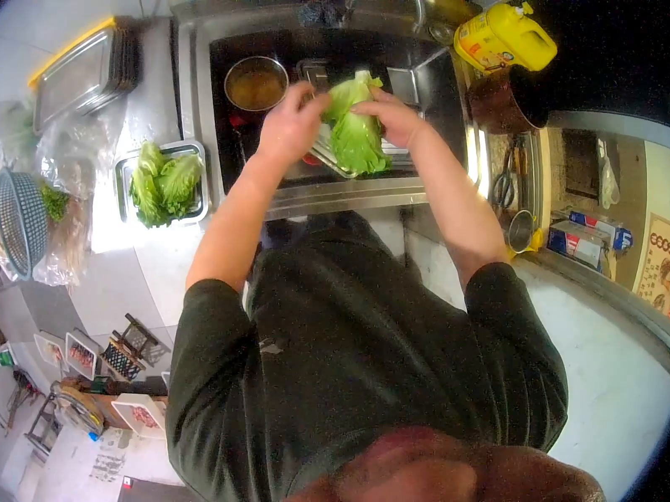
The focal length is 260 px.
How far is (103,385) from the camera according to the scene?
1.136 m

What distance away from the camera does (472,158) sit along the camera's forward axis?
63.1 centimetres

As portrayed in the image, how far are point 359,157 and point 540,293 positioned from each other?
26.84 inches

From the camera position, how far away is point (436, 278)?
1238 mm

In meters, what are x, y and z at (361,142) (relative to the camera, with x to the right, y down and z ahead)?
(0.044, -0.167, 0.372)

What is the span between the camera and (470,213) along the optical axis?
1.116 feet

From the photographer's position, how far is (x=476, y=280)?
12.61 inches

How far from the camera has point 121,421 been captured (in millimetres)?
1028

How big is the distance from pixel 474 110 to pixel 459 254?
0.530m

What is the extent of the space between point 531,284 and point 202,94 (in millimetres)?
1003

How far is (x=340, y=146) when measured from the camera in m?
0.385

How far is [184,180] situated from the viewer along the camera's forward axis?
17.82 inches

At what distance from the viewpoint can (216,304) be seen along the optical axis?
26.5cm

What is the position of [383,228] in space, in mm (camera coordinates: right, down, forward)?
(290, -133, 1506)

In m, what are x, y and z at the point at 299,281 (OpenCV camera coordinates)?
(-0.053, 0.046, 0.383)
